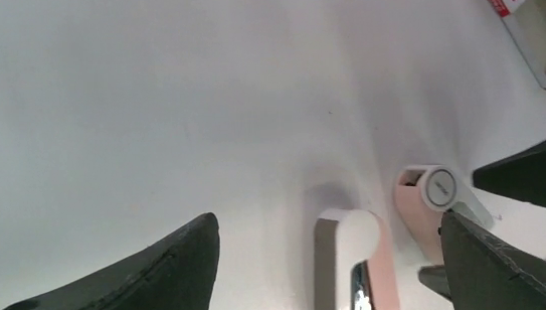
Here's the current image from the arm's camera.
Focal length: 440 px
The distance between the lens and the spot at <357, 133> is 24.3 centimetres.
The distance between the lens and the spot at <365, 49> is 24.8 centimetres.
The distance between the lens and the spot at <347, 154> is 24.0 centimetres.
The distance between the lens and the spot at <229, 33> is 22.2 centimetres.
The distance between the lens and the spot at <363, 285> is 21.2 centimetres.
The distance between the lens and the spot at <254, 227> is 22.0 centimetres.
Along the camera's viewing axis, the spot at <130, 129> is 20.4 centimetres out.
